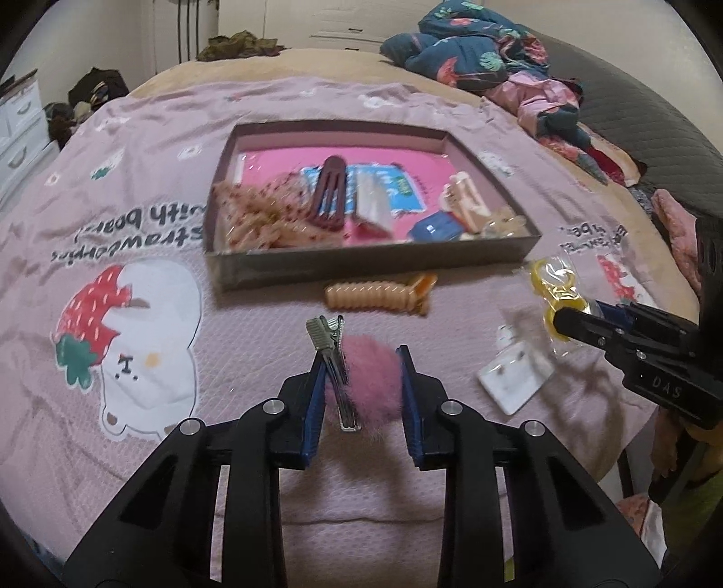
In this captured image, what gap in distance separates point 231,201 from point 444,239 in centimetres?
17.2

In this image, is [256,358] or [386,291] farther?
[386,291]

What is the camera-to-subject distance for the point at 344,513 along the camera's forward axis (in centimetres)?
11.2

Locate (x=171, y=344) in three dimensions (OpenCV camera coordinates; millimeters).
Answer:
(-125, 37, 150)

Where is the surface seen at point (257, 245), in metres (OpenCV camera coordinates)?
(-0.070, -0.029, 0.178)

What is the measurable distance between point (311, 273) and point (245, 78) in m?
0.732

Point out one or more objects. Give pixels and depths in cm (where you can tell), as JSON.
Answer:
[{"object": "peach coil tie", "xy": [377, 296]}, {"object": "white earring card", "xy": [515, 376], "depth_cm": 17.1}, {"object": "mauve strawberry-bear blanket", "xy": [149, 213], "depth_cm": 20.5}, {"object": "shallow tray", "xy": [371, 265], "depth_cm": 20.2}, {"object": "pink pom-pom clip", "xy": [373, 378], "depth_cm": 9.7}]

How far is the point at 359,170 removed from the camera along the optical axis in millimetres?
300

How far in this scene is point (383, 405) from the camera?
9.1 cm

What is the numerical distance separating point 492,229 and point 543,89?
0.866 meters

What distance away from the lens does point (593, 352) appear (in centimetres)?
19.4

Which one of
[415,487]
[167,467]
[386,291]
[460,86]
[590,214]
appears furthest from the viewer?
[460,86]

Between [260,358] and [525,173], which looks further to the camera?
[525,173]

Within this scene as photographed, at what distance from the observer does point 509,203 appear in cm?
27.8

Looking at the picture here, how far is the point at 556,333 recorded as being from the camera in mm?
152

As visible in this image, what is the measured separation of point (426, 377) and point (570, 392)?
17.4 centimetres

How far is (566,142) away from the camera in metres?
0.633

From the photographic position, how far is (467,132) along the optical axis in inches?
17.49
